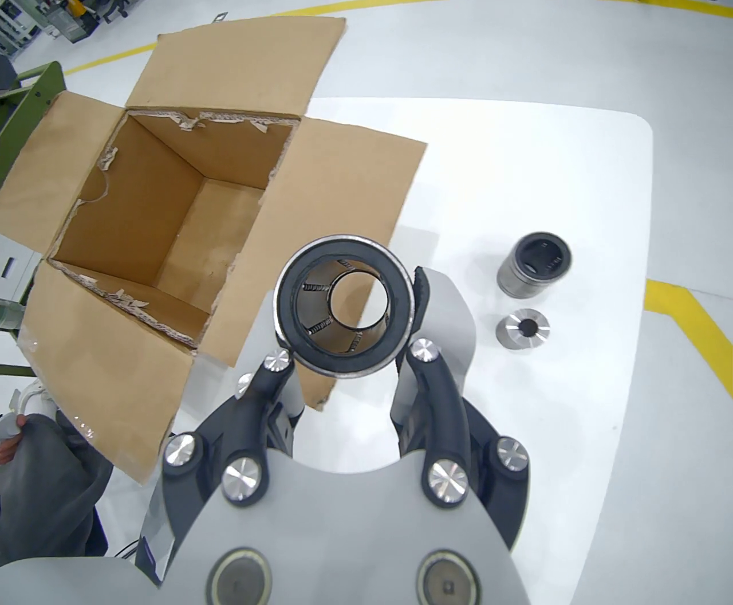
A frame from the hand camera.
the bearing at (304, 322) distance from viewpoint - 10.5 centimeters
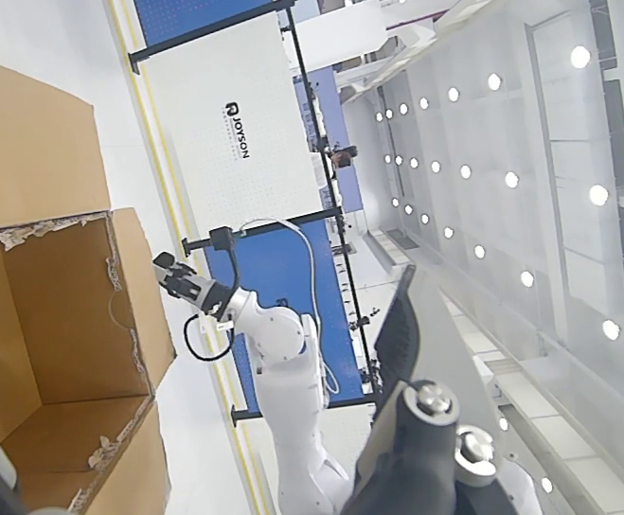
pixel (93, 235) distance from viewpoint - 47.7 centimeters
